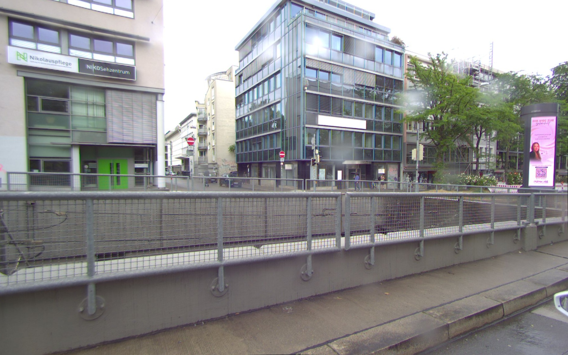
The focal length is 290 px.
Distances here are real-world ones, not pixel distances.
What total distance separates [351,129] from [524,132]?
1697 centimetres

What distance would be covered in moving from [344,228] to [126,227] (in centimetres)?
928

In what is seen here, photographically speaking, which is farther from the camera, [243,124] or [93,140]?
[243,124]

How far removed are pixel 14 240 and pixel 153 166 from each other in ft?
55.7

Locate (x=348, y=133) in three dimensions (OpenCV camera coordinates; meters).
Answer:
(7.65, -5.39, 35.70)

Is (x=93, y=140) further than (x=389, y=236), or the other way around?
(x=93, y=140)

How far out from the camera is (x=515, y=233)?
18.8 ft

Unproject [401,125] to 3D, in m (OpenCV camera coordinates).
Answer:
(13.84, -6.23, 35.03)

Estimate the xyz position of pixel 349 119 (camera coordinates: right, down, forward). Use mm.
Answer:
(6494, -5963, 30028)

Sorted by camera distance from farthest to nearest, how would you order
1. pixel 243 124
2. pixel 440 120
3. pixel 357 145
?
pixel 243 124, pixel 357 145, pixel 440 120

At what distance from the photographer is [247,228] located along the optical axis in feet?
37.7

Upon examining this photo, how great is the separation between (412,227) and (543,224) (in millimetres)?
4420

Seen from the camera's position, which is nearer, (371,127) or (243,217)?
(243,217)

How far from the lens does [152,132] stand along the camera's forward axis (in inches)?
814

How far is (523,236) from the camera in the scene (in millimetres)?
5874

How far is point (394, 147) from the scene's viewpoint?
112 feet

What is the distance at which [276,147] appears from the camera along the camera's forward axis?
26113 millimetres

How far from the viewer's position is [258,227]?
11726 mm

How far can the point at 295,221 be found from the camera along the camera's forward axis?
12.6 meters

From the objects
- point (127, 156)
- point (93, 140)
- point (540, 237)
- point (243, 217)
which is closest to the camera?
point (540, 237)

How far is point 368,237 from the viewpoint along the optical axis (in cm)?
1496

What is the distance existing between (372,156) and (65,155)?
2760 cm

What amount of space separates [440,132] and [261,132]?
19386 mm
